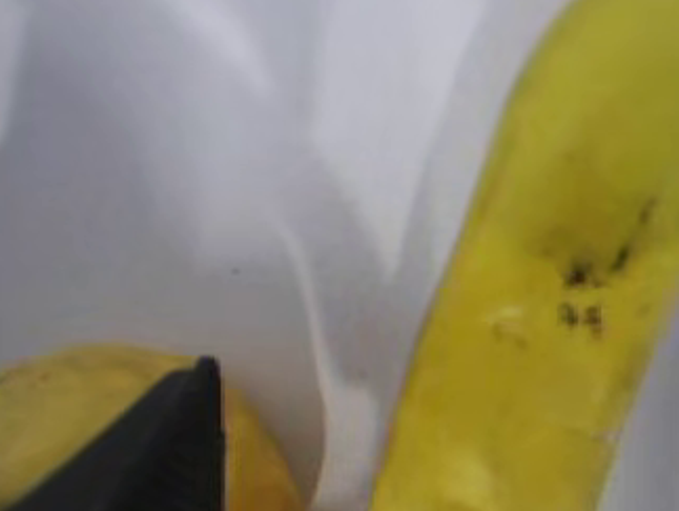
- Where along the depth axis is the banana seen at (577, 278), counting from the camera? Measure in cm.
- 13.4 cm
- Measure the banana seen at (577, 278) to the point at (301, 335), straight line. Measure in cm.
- 7.0 cm
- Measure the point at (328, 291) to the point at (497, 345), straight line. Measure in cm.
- 5.5 cm
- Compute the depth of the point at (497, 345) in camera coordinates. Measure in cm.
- 13.7 cm
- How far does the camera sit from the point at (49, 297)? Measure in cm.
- 21.0 cm
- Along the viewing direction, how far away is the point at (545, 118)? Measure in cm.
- 13.5 cm
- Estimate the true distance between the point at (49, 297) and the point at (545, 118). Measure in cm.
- 11.5 cm
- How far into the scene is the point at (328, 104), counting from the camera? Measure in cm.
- 18.0 cm
